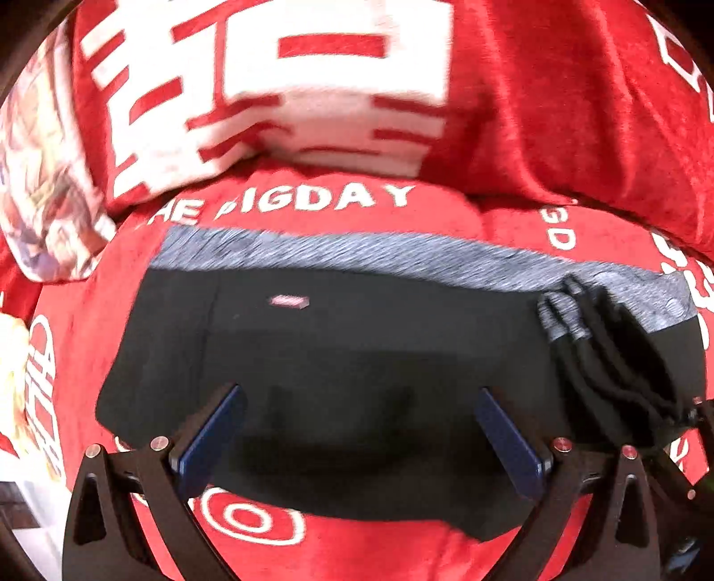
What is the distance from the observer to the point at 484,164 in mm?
208

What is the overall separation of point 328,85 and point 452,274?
0.165 metres

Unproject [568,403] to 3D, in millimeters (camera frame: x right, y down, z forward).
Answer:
(153, 72, 149)

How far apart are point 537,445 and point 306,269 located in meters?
0.163

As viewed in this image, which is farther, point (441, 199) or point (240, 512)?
point (441, 199)

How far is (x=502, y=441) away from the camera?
0.268ft

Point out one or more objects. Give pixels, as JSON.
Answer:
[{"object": "red sofa seat", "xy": [378, 550]}, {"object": "pale patterned cushion", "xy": [40, 187]}, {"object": "grey patterned side band", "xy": [401, 254]}, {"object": "pants", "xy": [615, 356]}]

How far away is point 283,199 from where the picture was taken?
0.238m

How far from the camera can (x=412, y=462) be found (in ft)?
0.486

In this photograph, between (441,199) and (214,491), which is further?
(441,199)

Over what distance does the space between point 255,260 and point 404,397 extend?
0.134 meters

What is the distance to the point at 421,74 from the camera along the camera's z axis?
5.38 inches

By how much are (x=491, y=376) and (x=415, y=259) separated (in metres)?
0.098

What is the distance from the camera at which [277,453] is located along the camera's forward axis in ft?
0.488

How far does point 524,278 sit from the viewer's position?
190 millimetres

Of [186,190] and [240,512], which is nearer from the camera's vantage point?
[240,512]

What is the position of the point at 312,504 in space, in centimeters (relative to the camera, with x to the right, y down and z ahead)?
(-2.9, 12.5, 13.8)

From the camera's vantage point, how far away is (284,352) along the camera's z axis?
0.568 ft
